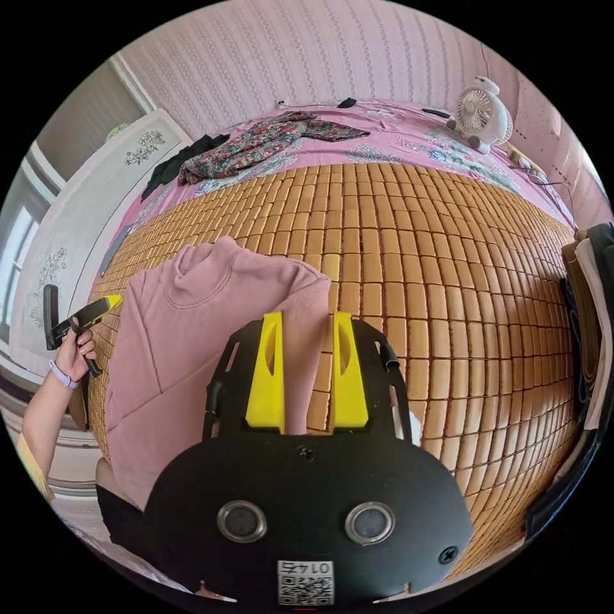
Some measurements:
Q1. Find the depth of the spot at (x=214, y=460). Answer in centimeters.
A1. 3.9

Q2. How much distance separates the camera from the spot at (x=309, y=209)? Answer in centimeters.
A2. 24.1

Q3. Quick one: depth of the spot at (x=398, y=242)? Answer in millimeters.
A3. 191

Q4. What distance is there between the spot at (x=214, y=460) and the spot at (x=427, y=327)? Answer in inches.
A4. 7.3

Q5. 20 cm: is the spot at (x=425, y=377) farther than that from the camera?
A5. Nope.

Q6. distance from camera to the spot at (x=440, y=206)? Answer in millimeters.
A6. 193

